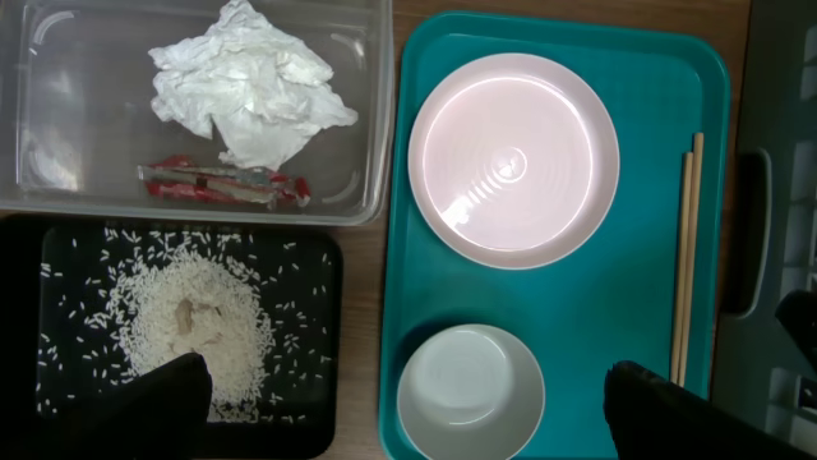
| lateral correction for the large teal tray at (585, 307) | Right |
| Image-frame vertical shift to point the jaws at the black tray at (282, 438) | Down |
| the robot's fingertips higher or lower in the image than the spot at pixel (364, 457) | Higher |
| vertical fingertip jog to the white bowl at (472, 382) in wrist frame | Down by 21.7cm |
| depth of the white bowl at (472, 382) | 37.6cm |
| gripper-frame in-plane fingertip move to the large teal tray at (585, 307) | Right by 16.5cm, down by 16.2cm |
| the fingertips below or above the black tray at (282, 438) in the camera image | Above |
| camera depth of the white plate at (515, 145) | 37.7cm |
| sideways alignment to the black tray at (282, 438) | Left by 11.2cm |
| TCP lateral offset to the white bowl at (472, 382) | Right by 5.8cm |
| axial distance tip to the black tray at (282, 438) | 17.6cm |
